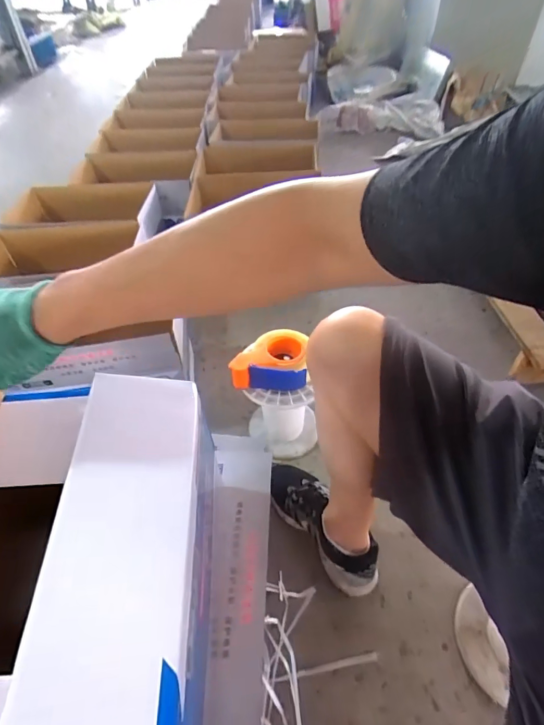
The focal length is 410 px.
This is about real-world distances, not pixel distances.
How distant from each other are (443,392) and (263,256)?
0.29m

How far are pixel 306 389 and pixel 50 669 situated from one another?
58.1 cm

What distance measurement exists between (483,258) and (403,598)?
2.289 feet

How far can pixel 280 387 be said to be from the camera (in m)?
0.81

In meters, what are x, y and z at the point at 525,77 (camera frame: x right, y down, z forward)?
(1.317, -1.480, 2.132)

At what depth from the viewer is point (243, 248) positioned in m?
0.34

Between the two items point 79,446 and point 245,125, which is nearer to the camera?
point 79,446

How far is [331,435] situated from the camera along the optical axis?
592 millimetres

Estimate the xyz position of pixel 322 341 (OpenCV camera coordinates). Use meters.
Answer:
(0.065, -0.026, 0.527)

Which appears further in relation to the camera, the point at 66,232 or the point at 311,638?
the point at 66,232

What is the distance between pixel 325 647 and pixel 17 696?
559 millimetres

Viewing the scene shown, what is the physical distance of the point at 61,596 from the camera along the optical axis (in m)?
0.35

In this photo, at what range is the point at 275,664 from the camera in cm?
67.5

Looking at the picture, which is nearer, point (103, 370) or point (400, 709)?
point (400, 709)

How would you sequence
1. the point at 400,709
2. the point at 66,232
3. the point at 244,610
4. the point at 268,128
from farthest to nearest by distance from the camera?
the point at 268,128
the point at 66,232
the point at 400,709
the point at 244,610

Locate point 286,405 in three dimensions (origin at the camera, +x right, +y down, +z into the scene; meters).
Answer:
(0.028, 0.084, 0.789)

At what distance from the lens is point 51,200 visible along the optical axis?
1.31m

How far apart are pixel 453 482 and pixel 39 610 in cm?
43.1

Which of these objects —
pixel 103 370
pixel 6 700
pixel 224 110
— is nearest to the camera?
pixel 6 700

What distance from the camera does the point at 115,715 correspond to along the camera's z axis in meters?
0.30

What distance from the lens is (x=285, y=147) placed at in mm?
1394

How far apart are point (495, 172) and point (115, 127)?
163.0cm

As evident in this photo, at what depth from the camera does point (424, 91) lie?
201.4 cm
